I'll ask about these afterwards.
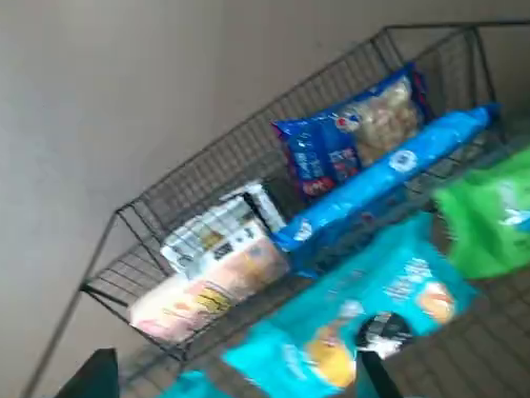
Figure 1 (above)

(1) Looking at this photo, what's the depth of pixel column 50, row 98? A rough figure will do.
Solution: 55 cm
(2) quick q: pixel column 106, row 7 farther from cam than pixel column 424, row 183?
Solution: yes
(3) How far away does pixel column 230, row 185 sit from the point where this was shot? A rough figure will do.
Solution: 57 cm
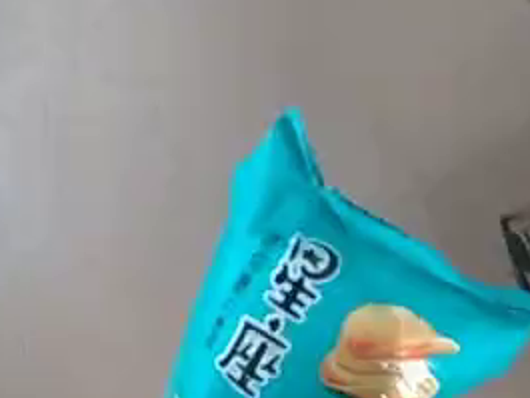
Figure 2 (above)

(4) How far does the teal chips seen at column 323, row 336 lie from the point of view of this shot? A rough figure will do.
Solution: 13 cm
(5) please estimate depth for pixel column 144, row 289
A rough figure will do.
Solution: 46 cm
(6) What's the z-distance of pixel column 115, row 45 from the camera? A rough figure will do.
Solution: 42 cm
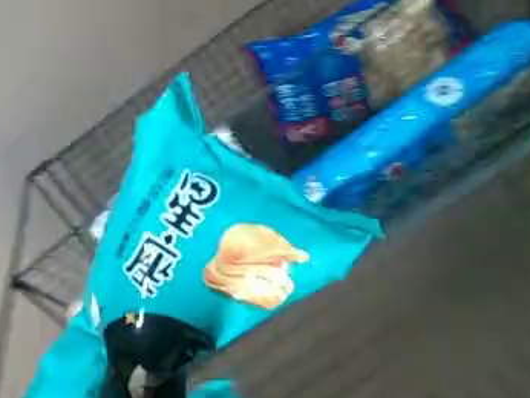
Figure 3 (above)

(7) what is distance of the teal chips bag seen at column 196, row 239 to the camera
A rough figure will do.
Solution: 13 cm
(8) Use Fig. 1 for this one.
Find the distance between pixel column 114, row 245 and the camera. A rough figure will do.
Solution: 58 cm
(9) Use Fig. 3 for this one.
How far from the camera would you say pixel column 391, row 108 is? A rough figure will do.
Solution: 42 cm
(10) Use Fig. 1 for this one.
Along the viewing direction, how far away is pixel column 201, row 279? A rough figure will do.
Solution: 38 cm
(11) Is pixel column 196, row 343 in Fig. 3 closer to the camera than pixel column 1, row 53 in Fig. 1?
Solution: yes
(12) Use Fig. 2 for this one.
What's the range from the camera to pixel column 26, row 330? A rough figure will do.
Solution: 49 cm
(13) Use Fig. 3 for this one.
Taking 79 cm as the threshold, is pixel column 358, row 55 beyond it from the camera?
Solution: no
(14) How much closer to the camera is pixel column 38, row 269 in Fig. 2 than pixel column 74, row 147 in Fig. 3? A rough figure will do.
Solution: 9 cm
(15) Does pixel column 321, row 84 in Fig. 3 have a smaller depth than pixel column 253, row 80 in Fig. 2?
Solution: no
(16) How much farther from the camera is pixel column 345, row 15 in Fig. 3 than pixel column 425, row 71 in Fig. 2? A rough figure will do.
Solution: 15 cm
